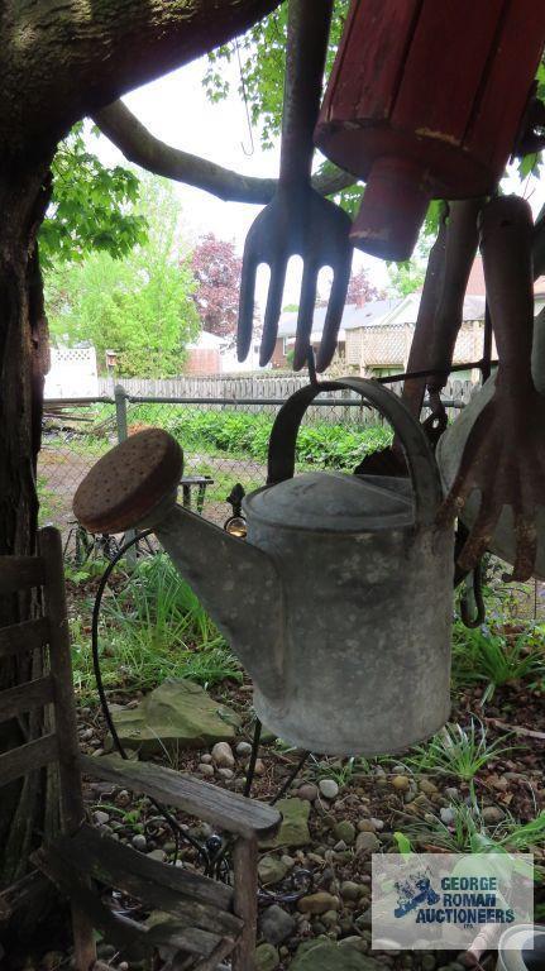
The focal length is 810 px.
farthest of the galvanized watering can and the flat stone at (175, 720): the flat stone
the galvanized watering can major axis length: 0.39 meters
